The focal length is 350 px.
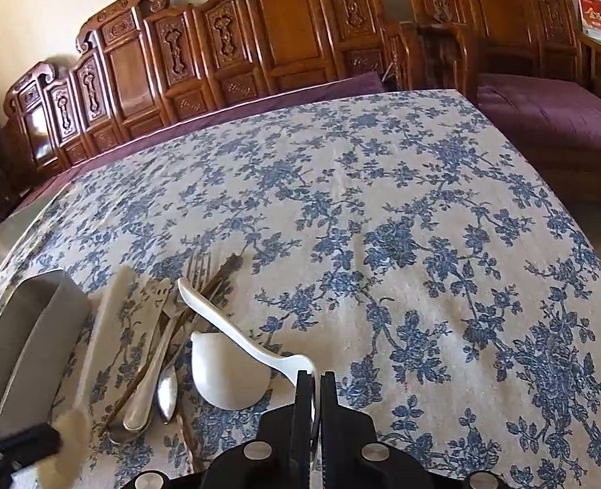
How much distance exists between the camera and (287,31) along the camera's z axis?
3.698ft

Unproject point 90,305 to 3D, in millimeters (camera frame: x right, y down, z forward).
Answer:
(-243, 62, 344)

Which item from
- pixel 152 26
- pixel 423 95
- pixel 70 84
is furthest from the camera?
pixel 70 84

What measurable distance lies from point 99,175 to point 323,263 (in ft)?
2.284

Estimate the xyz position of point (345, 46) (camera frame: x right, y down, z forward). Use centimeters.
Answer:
(15.4, -73.6, 112.4)

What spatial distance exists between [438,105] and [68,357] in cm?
65.4

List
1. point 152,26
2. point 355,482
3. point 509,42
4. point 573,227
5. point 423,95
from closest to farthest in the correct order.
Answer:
point 355,482, point 573,227, point 423,95, point 509,42, point 152,26

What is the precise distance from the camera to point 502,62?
1016mm

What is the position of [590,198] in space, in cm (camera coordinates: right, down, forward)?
(76.6, -16.0, 68.5)

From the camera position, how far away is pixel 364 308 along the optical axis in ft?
0.830

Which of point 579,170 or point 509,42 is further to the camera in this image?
point 509,42

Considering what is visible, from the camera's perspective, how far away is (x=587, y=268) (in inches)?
8.81

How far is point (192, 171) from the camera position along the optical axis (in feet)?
1.792

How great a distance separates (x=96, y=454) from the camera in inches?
7.93

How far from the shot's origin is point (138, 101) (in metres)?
1.320

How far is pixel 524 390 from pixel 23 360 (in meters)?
0.403

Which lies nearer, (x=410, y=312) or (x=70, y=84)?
(x=410, y=312)

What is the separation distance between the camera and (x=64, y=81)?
1.298 meters

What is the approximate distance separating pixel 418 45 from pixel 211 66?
893 millimetres

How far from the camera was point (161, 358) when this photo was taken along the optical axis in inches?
9.92

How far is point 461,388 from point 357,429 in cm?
13.8

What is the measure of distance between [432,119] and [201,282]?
421 millimetres
